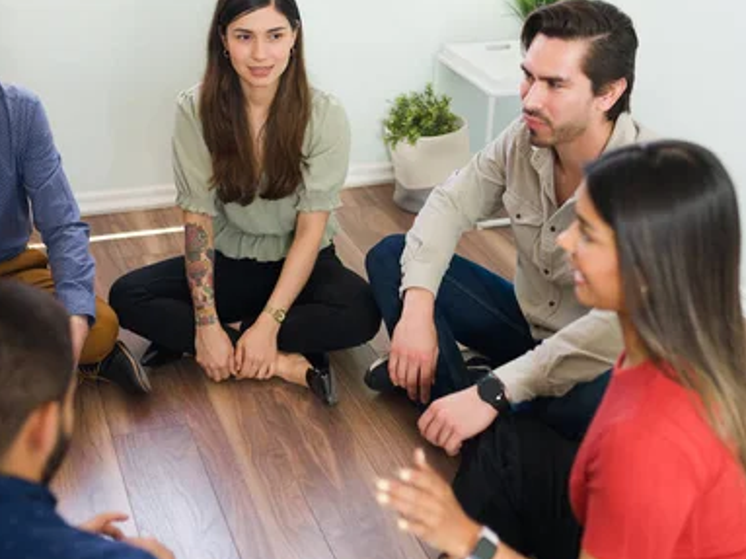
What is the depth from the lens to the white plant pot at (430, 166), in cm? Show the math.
Edges: (466, 123), (393, 199)
Real span across the line of sight ≈ 32.3 cm
Span in pixels = √((466 − 393)² + (199 − 123)²) = 105 px
Focal length ≈ 1160 px
Depth = focal length × real span / span in pixels = 1160 × 32.3 / 105 = 356.8 cm
